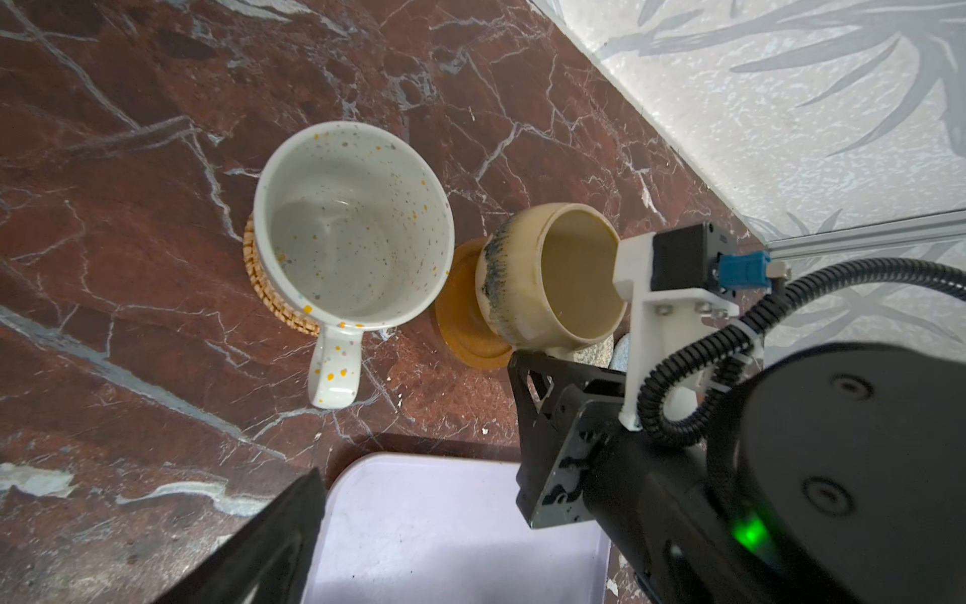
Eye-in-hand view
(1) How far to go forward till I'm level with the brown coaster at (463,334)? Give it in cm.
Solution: roughly 18.0 centimetres
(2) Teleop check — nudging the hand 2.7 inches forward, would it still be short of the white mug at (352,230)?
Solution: yes
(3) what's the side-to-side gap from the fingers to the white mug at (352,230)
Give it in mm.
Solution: left by 88 millimetres
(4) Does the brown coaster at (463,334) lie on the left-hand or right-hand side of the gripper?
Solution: left
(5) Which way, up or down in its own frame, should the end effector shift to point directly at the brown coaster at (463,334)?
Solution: down
